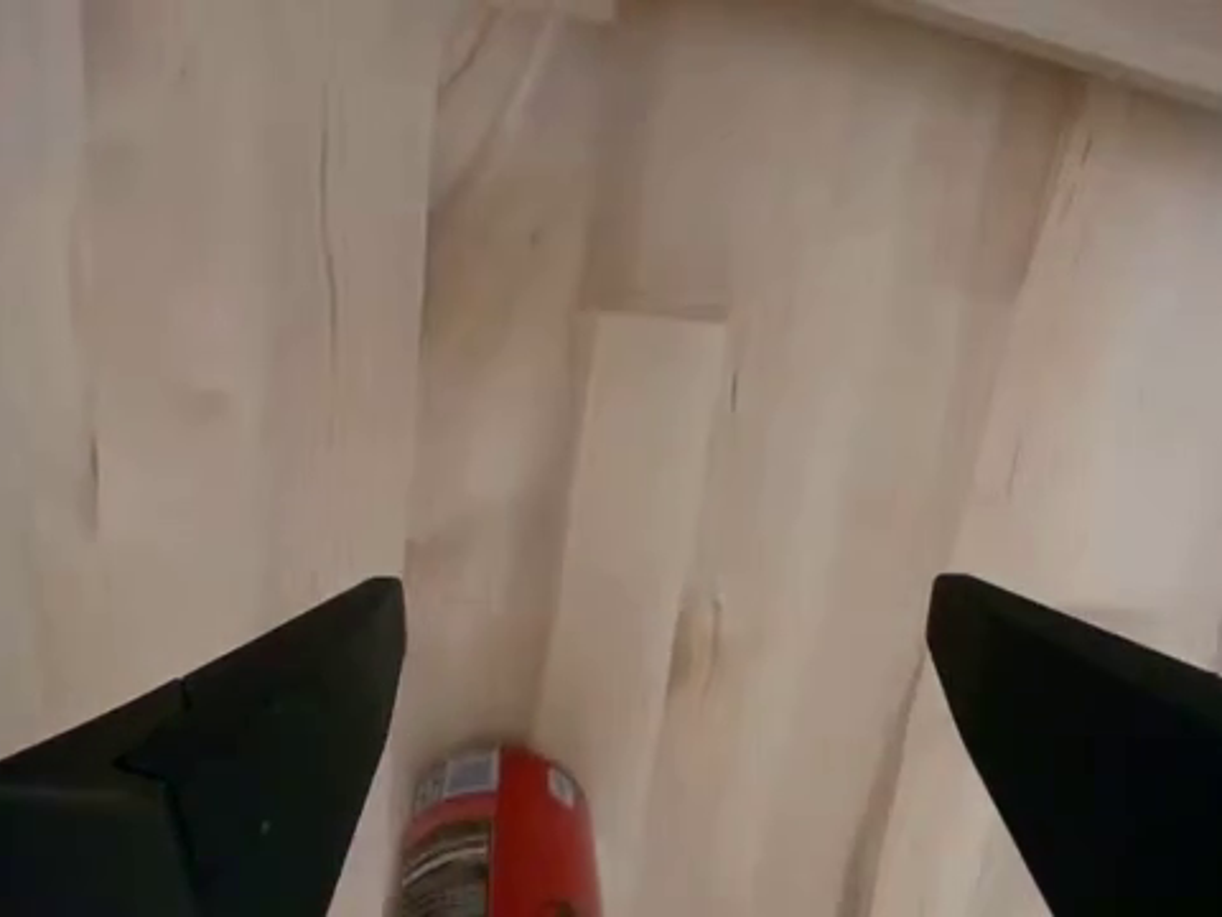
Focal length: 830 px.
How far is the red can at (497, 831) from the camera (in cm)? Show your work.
Actual size ~ 5.8 cm
Edges: (406, 831), (591, 831)
Size in the image = 591 - 406 = 185 px
Depth = focal length * actual size / size in the image = 830 * 5.8 / 185 = 26.0 cm
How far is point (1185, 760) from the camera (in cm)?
6.6
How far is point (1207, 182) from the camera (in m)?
0.255
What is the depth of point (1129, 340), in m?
0.268
